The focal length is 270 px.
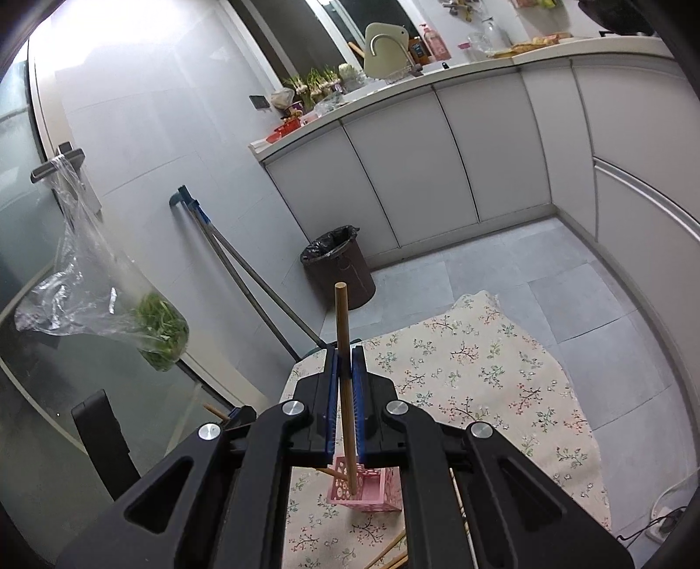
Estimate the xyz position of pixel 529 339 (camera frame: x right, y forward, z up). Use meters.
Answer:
(0.361, 0.433, -0.099)

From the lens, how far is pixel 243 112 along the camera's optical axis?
3.438 feet

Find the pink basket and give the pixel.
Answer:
(376, 490)

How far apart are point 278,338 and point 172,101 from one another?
972 millimetres

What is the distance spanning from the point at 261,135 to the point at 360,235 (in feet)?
2.391

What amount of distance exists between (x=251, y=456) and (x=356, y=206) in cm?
120.4

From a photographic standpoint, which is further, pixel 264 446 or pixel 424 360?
pixel 424 360

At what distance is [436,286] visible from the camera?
1.087m

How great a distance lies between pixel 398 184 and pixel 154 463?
4.018ft

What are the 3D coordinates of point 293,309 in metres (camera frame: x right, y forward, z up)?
(-0.206, 1.069, -0.081)

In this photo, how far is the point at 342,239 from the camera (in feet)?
3.990

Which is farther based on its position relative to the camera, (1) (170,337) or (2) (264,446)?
(1) (170,337)

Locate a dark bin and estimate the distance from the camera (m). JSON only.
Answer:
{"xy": [339, 266], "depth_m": 1.096}

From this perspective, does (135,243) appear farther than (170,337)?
Yes

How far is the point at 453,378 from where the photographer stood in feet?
1.448

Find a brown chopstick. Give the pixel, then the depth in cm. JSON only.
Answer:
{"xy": [344, 341], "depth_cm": 12.3}

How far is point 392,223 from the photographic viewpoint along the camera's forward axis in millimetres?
1208

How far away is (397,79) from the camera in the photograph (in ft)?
3.660

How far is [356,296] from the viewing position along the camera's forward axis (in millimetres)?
1200

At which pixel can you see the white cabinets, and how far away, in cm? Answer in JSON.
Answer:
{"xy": [394, 166], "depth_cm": 104.1}

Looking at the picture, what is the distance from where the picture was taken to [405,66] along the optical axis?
105.5cm
